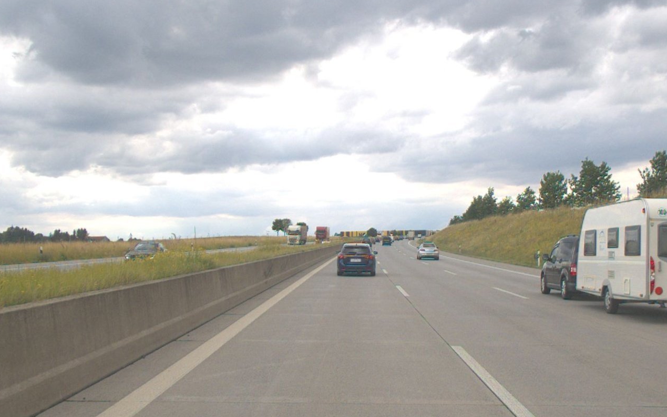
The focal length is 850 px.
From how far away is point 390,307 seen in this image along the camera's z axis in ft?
65.6

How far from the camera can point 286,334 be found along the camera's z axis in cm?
1423

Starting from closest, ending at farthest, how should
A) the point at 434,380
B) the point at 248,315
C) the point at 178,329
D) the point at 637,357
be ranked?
1. the point at 434,380
2. the point at 637,357
3. the point at 178,329
4. the point at 248,315

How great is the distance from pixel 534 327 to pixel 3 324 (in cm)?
1072

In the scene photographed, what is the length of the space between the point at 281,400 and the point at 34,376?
2.27 m

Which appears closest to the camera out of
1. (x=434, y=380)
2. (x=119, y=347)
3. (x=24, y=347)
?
(x=24, y=347)

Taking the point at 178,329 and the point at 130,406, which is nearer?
the point at 130,406

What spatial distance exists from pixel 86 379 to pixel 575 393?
5117 millimetres

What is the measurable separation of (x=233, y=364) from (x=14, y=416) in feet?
12.8

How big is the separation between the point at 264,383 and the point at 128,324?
8.43 ft

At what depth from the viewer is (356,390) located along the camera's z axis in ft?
29.2

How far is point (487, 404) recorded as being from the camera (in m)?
8.10

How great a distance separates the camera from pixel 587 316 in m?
18.2

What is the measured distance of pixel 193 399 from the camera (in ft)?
27.3

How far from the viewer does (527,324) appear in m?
16.2

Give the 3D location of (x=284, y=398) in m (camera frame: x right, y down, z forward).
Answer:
(-0.49, 1.80, 8.41)

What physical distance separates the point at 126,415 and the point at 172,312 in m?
5.97

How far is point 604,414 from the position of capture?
24.8 feet

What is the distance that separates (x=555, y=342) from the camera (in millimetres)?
13449

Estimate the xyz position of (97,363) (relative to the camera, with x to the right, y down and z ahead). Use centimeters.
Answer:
(-259, 163, 938)

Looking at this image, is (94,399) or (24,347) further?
(94,399)

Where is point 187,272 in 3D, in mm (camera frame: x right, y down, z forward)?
(-2751, 1159, 16137)

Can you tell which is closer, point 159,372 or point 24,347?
point 24,347
